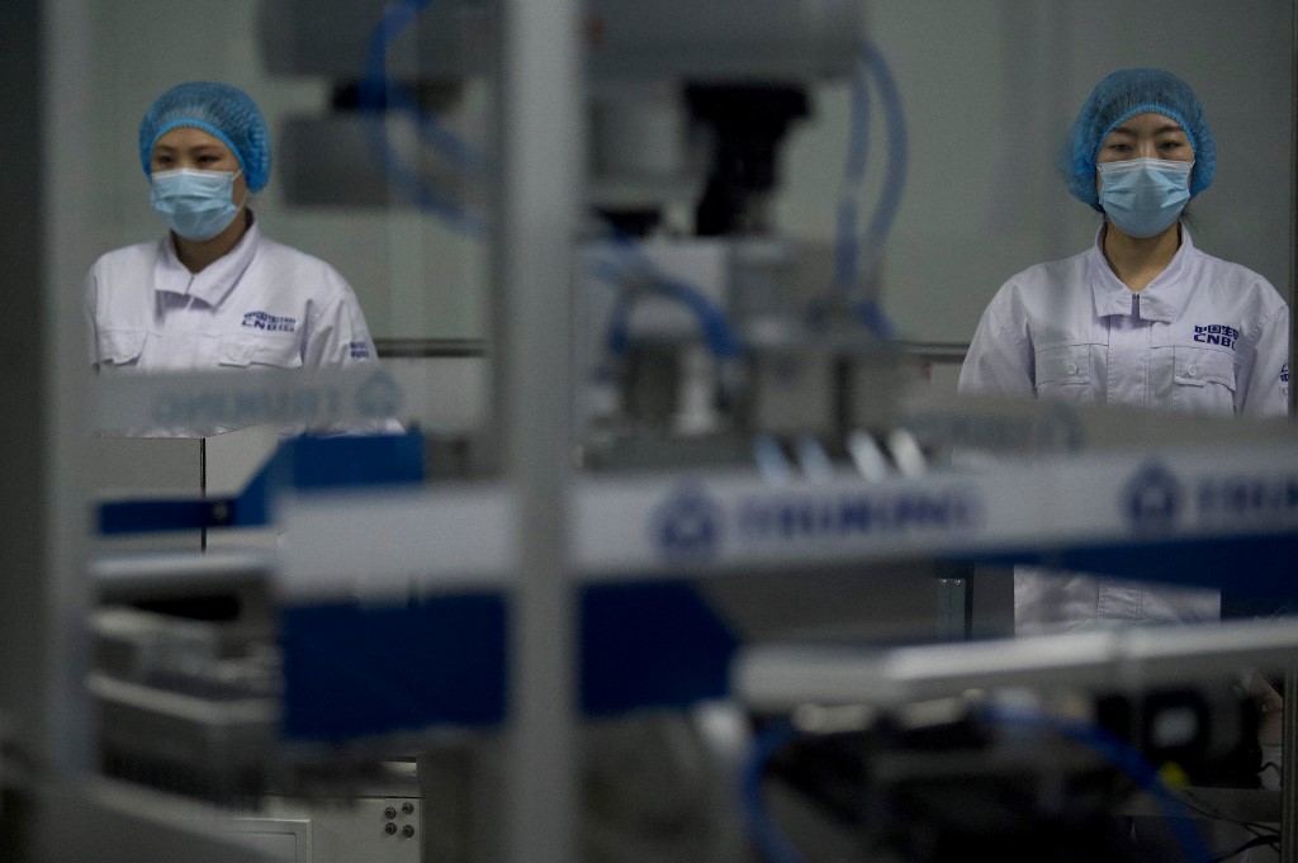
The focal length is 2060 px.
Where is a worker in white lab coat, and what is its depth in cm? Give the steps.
Pixel: (1135, 318)
Opposite edges: (1103, 622), (1157, 72)
Size in pixels = sqrt((1157 - 1103)^2 + (622 - 72)^2) = 553 px
Physical size ≈ 88.4 cm
Depth = focal length * physical size / size in pixels = 2060 * 88.4 / 553 = 329.3 cm
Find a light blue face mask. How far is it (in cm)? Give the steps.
Pixel: (195, 202)
Opposite edges: (152, 193), (238, 209)
Size in pixels = sqrt((238 - 152)^2 + (209 - 193)^2) = 87 px
Physical size ≈ 13.8 cm
Depth = focal length * physical size / size in pixels = 2060 * 13.8 / 87 = 326.8 cm
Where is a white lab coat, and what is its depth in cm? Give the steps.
Pixel: (222, 314)
Opposite edges: (88, 307), (368, 327)
Size in pixels = sqrt((368 - 88)^2 + (327 - 307)^2) = 281 px
Physical size ≈ 42.1 cm
Depth = focal length * physical size / size in pixels = 2060 * 42.1 / 281 = 308.6 cm
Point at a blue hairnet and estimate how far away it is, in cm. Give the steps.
Pixel: (1126, 107)
Opposite edges: (1069, 145), (1202, 107)
Size in pixels = sqrt((1202 - 1069)^2 + (145 - 107)^2) = 138 px
Physical size ≈ 21.9 cm
Depth = focal length * physical size / size in pixels = 2060 * 21.9 / 138 = 326.9 cm
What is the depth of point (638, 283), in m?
2.36
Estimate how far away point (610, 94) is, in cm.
233.5
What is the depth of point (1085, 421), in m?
2.55
